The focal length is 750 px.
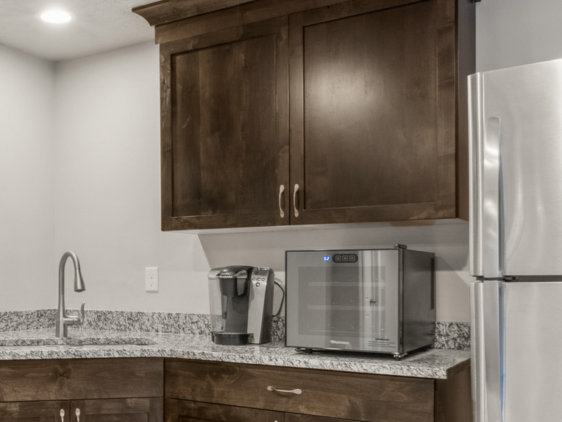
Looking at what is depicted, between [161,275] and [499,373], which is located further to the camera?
[161,275]

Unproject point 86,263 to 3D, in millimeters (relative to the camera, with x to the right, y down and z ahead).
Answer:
(-1033, 275, 3855)

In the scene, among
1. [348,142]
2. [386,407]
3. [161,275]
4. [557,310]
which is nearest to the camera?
[557,310]

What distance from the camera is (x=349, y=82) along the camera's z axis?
2937 millimetres

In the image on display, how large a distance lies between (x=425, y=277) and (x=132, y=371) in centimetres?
117

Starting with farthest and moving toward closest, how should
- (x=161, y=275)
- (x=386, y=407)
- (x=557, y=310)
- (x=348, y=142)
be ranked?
(x=161, y=275) > (x=348, y=142) > (x=386, y=407) > (x=557, y=310)

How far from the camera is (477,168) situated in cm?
216

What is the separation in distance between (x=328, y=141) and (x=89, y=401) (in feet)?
4.45

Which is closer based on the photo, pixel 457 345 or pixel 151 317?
pixel 457 345

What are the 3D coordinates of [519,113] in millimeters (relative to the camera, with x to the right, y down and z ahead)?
(605, -245, 2127)

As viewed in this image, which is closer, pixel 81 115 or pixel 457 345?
pixel 457 345

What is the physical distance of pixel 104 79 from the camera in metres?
3.87

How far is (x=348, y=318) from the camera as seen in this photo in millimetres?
2701

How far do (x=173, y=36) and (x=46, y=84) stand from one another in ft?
3.32

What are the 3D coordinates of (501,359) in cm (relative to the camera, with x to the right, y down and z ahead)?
(58, 40, 210)

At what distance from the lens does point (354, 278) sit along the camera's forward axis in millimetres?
2687

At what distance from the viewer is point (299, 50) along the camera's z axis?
3040 mm

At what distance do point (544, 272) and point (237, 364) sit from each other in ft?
3.72

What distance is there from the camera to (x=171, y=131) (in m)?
3.29

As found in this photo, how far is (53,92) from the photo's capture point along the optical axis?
4.00 meters

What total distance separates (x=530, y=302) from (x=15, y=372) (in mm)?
1785

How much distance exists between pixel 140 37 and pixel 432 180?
5.56 feet

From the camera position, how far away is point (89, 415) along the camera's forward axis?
9.13 feet
